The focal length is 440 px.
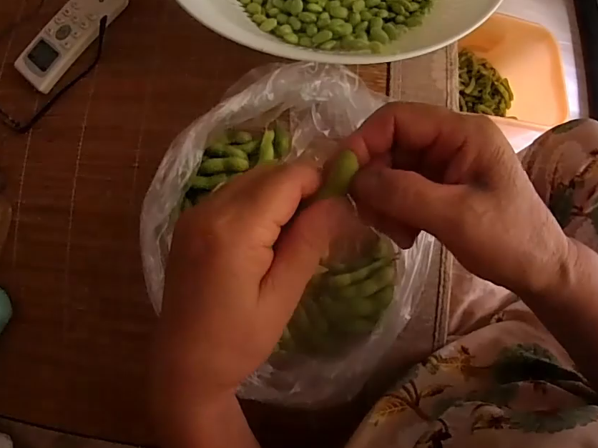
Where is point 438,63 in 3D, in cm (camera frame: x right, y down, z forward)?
(12.7, -15.3, 37.7)

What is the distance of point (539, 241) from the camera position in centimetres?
18.9

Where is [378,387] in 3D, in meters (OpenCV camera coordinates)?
(0.068, 0.143, 0.360)

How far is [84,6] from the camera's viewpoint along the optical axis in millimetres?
357

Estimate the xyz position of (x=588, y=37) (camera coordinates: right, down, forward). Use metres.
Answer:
(0.733, -0.509, 0.886)

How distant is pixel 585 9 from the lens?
0.887 meters

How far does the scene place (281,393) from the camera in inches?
12.15

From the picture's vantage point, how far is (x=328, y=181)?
0.213 meters

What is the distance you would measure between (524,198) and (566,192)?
1.047ft

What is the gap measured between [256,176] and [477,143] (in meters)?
0.105

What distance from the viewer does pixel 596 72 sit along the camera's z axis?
2.878 ft

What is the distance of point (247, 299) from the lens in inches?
7.57

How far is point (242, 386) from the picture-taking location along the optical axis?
31.5cm

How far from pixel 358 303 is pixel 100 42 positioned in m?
0.332

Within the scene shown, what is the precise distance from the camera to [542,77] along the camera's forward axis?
74.8 centimetres
